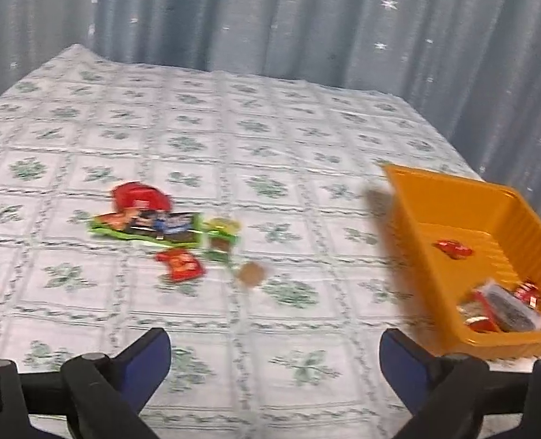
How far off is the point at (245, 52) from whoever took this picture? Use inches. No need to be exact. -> Somewhere near 34 in.
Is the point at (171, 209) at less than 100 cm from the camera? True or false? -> True
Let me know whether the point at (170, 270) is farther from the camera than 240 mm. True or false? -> True
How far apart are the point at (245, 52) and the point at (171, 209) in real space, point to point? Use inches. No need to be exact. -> Best guess: 21 in.
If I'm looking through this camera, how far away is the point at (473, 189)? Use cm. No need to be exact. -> Somewhere near 52 cm.
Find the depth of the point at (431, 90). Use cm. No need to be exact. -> About 106 cm.
